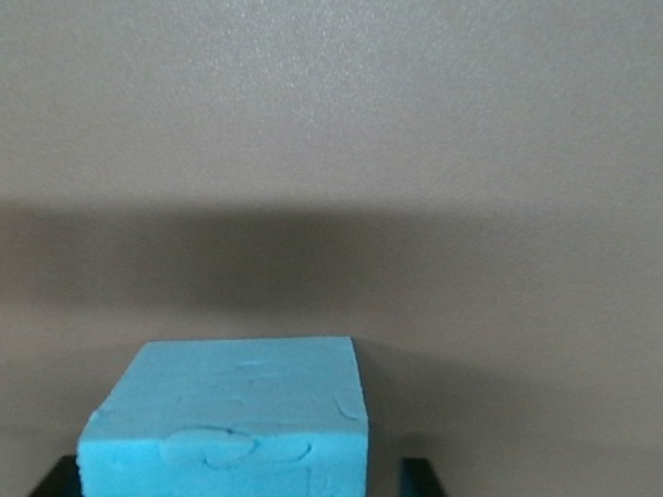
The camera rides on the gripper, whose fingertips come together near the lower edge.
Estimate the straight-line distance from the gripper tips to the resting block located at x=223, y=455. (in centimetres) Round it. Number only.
5
